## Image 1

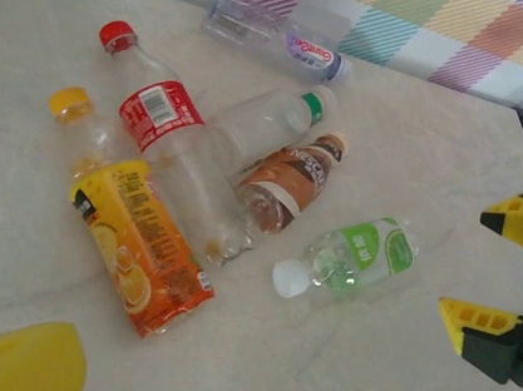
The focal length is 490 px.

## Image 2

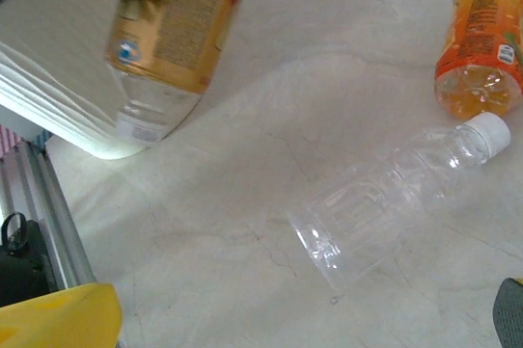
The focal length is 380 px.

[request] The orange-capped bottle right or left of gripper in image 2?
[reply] right
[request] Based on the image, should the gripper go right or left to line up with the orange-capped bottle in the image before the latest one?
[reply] left
